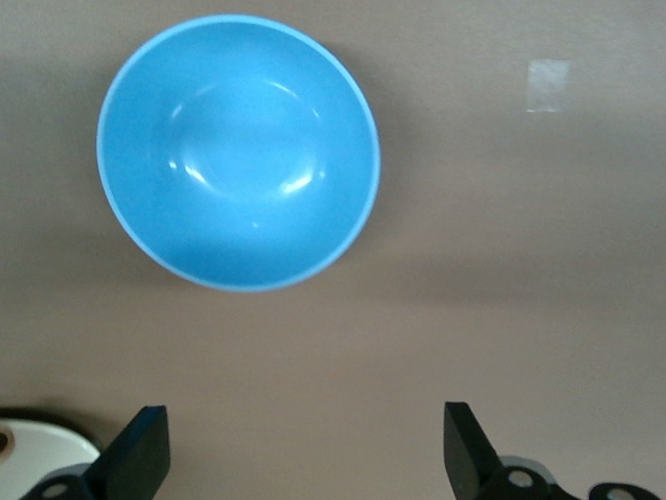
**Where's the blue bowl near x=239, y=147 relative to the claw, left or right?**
Left

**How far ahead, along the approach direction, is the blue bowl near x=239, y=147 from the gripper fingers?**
112 millimeters

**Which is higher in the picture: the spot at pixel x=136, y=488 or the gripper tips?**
The gripper tips

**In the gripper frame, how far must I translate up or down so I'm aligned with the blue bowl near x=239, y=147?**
Up 104 millimeters

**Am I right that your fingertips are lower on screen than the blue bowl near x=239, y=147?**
Yes

